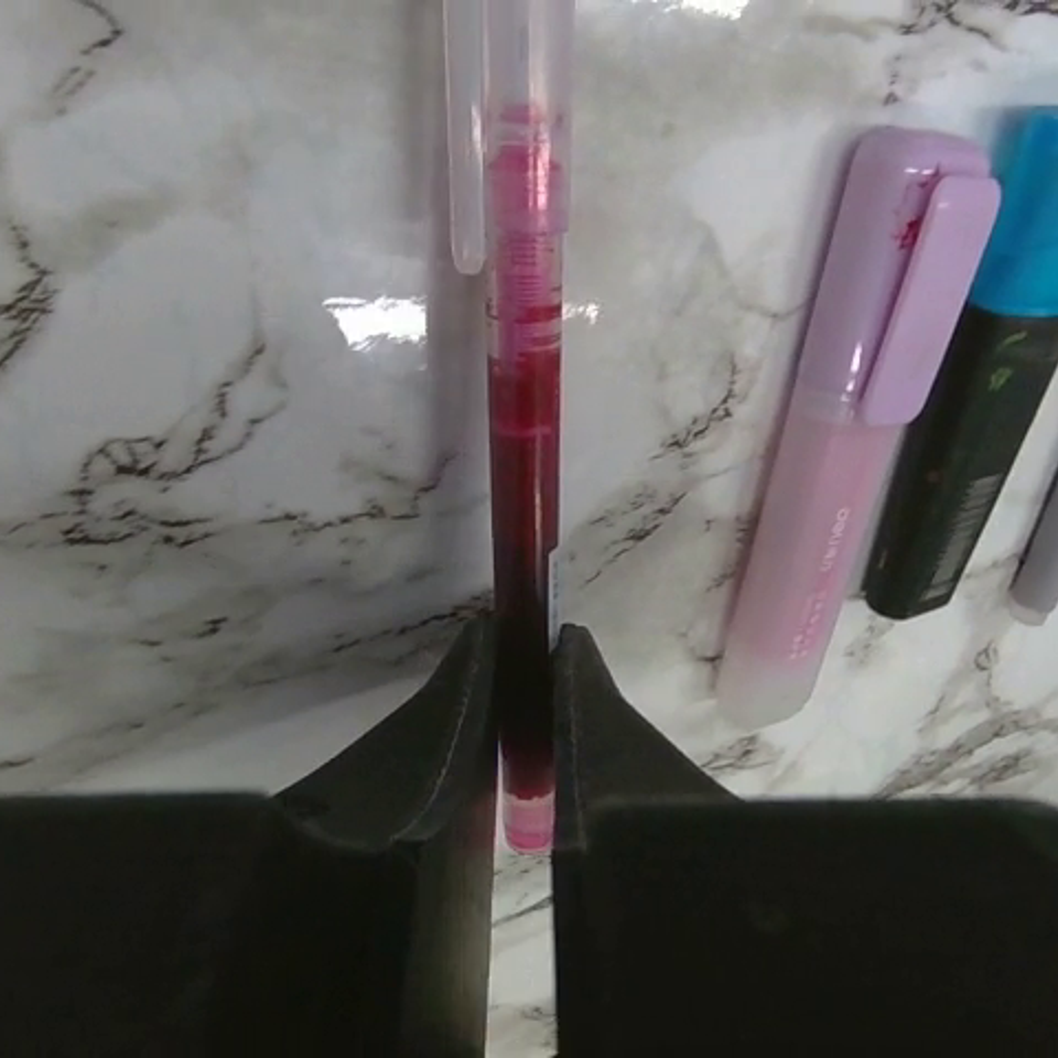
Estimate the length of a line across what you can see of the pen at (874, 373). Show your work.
Real size: about 11.4 cm
Endpoints: (785, 714), (937, 132)
Apparent size = sqrt((937 - 785)^2 + (714 - 132)^2) = 602 px
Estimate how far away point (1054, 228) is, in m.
0.146
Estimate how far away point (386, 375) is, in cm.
11.8
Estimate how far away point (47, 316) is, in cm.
9.5
